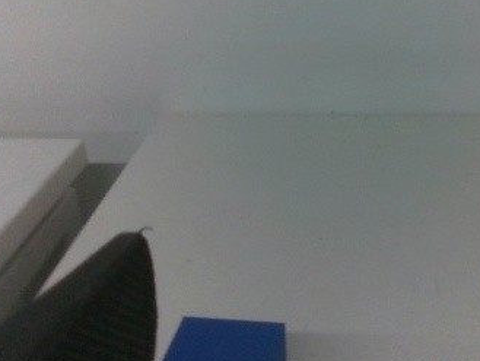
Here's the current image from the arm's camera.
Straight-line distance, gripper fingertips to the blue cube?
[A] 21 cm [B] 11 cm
A
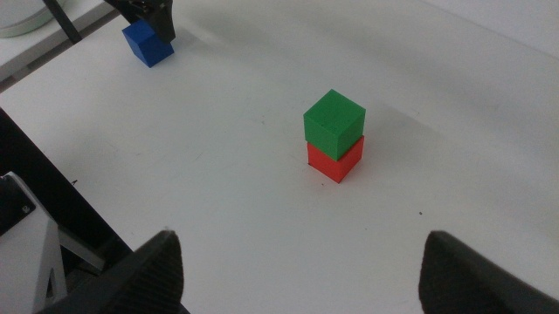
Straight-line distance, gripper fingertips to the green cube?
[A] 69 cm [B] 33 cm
B
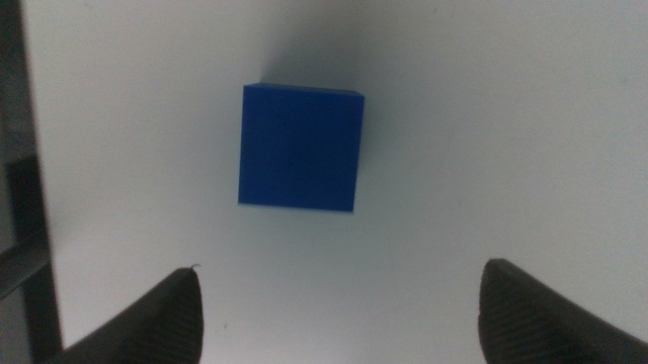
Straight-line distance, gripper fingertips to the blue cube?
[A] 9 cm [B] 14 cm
A
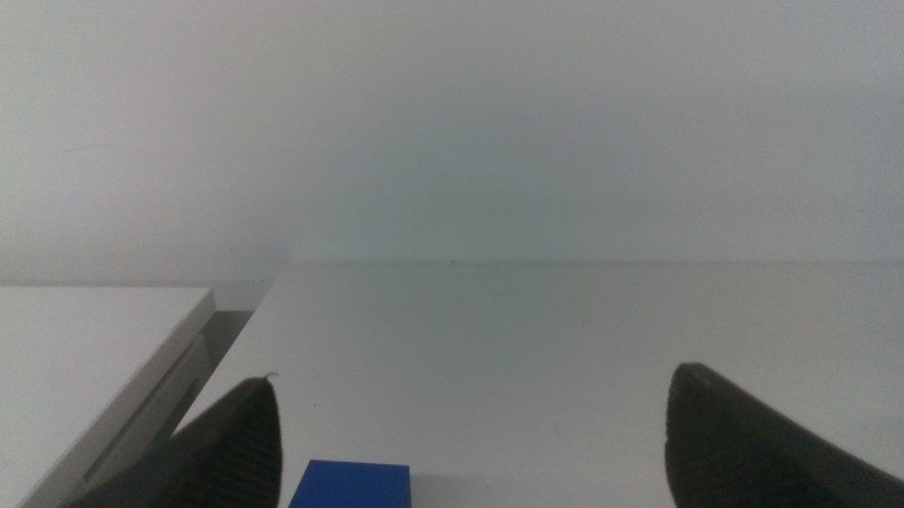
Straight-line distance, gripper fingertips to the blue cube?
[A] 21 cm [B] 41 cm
A
